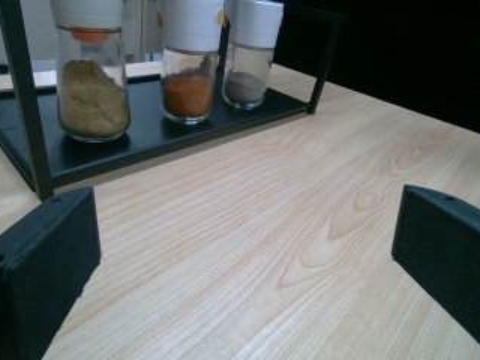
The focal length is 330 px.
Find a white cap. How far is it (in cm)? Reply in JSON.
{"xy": [191, 18], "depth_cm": 34.6}
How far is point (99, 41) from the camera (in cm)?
29.2
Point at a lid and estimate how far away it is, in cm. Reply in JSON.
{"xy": [93, 14], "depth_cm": 27.3}
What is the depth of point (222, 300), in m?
0.214
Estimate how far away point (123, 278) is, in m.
0.219
